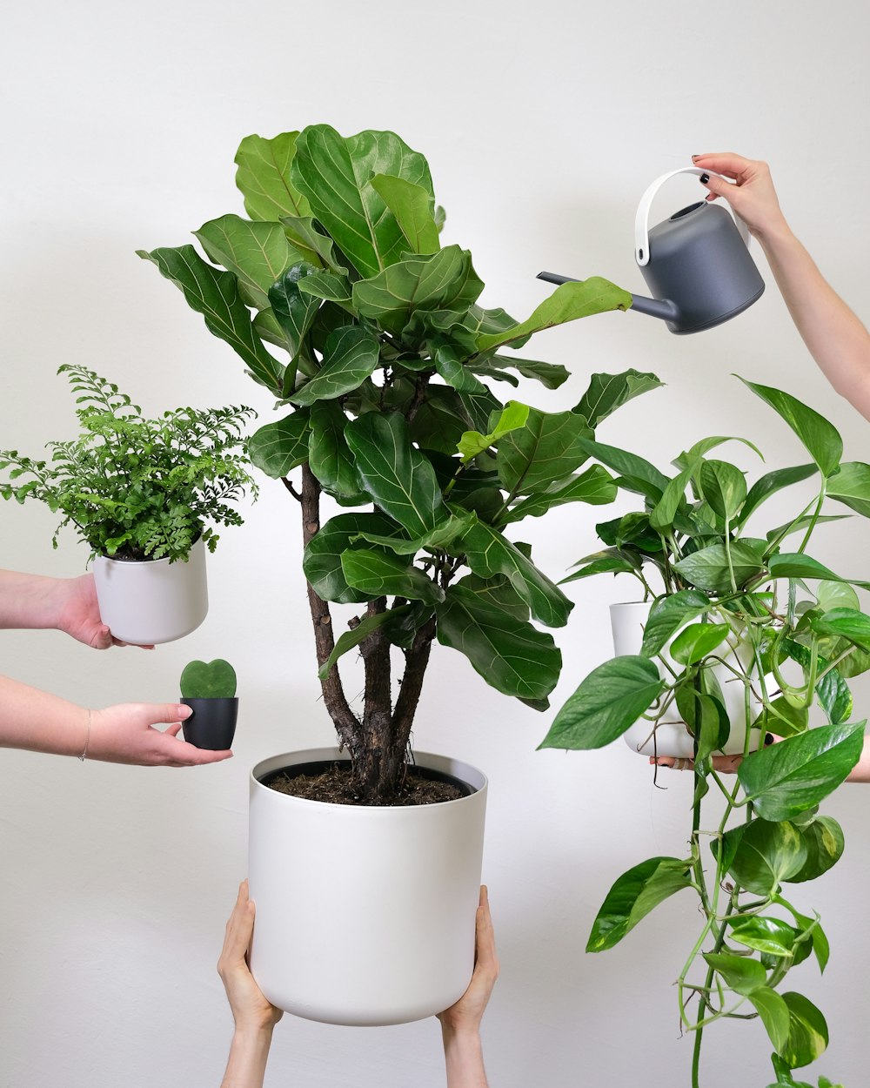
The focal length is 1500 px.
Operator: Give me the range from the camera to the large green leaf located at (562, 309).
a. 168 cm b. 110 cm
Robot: a
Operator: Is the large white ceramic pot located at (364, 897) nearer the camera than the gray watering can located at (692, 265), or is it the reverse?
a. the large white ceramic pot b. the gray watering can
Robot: a
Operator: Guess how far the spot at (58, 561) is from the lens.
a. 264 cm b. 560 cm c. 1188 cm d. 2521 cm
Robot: a
